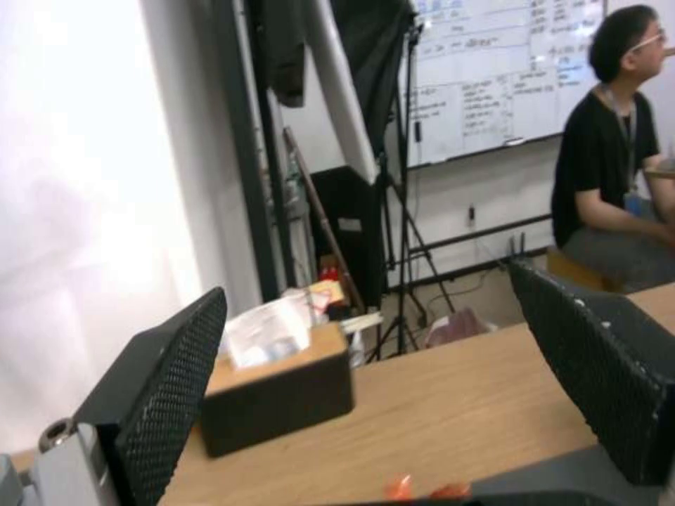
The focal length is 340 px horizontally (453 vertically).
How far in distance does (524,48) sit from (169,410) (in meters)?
2.75

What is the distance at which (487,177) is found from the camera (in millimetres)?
2572

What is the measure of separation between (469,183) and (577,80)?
865 mm

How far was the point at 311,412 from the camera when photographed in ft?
1.69

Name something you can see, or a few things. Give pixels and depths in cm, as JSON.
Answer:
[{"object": "dark tissue box", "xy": [278, 394], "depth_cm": 49.5}]

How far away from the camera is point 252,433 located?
505mm

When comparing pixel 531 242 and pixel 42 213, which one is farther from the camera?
pixel 531 242

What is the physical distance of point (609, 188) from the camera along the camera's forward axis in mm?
1463

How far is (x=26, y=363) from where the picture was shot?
502mm

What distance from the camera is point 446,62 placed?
223.2 centimetres

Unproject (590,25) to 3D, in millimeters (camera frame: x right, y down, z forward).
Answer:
(1716, -1166, 2273)

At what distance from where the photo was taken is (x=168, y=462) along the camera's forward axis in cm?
8.3

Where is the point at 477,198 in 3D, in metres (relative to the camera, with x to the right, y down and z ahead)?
(1.083, -0.329, 2.601)

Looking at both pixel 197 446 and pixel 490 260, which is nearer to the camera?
pixel 197 446

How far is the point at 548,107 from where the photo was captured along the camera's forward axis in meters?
2.35

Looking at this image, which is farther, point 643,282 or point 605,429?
point 643,282

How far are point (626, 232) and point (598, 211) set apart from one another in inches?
4.62

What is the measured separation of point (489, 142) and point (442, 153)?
1.112 feet
